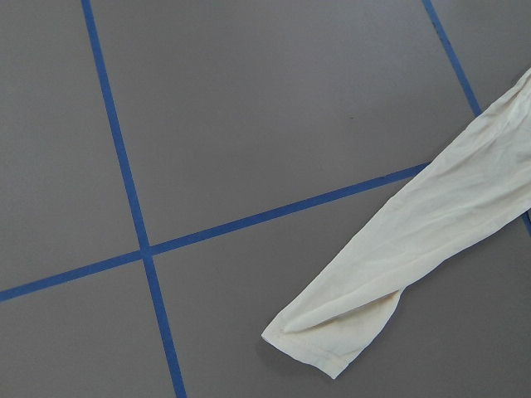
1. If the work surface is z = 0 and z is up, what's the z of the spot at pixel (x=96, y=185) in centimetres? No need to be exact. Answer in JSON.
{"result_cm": 0}
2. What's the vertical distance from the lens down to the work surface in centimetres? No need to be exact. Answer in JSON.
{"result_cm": 40}
